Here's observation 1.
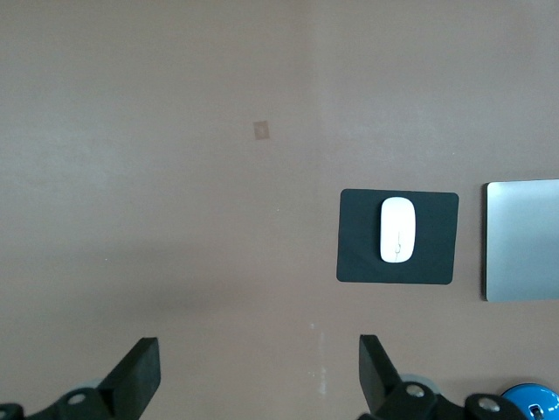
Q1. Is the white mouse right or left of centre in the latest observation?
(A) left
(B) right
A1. B

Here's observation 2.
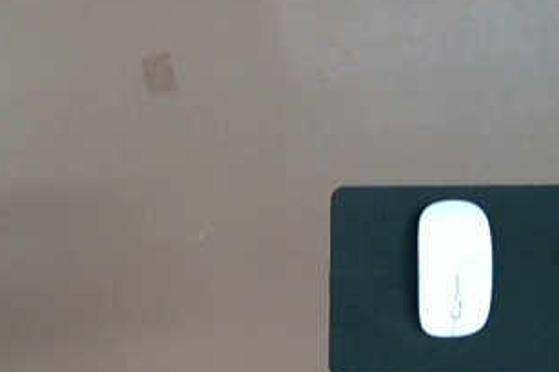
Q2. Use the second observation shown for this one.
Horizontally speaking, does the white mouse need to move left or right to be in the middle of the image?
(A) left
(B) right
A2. A

